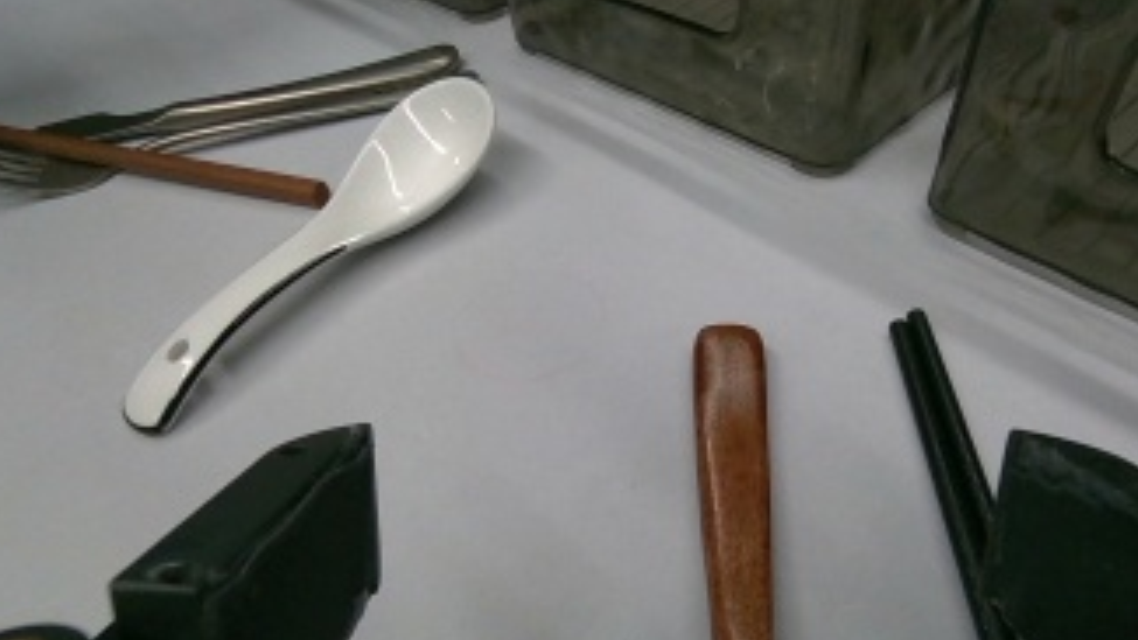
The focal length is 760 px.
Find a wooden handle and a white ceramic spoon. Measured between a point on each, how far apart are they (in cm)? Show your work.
Wooden handle: pixel (726, 347), depth ≈ 16.9 cm
White ceramic spoon: pixel (421, 152), depth ≈ 22.2 cm
Difference in the image plane ≈ 10.1 cm
Depth difference = 22.2 − 16.9 = 5.3 cm
Straight-line distance = √(difference in the image plane² + depth difference²) = √(10.1² + 5.3²) = 11.4 cm
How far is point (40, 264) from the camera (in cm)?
23.4
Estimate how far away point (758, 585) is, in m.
0.133
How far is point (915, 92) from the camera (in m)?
0.221
